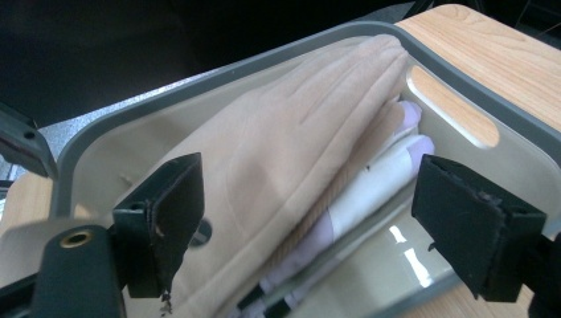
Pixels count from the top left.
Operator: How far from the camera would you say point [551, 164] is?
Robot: 14.6 centimetres
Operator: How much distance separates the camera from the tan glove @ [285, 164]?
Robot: 14.7 centimetres
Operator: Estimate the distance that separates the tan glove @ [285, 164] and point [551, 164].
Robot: 13.6 centimetres
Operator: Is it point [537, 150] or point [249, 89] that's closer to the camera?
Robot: point [537, 150]
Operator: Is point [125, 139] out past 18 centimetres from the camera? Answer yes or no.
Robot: yes
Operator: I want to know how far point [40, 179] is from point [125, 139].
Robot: 16.1 centimetres
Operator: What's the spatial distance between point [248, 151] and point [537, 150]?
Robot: 15.3 centimetres
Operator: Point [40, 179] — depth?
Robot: 30.4 centimetres
